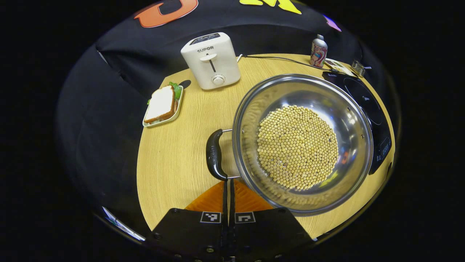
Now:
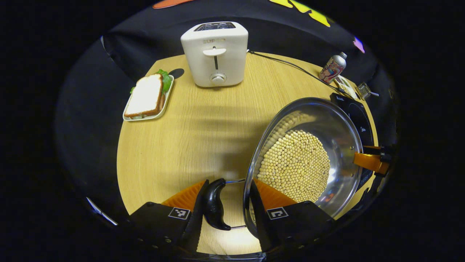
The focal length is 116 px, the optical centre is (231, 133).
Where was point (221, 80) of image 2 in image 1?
[221, 80]
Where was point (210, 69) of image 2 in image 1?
[210, 73]
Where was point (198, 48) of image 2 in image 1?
[196, 57]
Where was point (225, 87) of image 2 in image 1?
[227, 86]
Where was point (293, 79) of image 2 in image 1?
[286, 70]
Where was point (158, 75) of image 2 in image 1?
[169, 86]
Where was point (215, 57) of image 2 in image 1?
[210, 62]
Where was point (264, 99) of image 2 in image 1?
hidden
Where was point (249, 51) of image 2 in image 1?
[243, 56]
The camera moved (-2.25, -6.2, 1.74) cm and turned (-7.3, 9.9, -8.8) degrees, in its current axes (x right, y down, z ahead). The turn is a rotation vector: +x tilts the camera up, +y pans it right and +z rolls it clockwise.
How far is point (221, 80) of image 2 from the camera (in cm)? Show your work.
In image 1: (221, 80)
Lens distortion: too large to triangulate
Estimated depth ≈ 21.7 cm
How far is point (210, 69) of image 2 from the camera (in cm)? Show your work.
In image 1: (210, 73)
Lens distortion: too large to triangulate
Estimated depth ≈ 19.2 cm
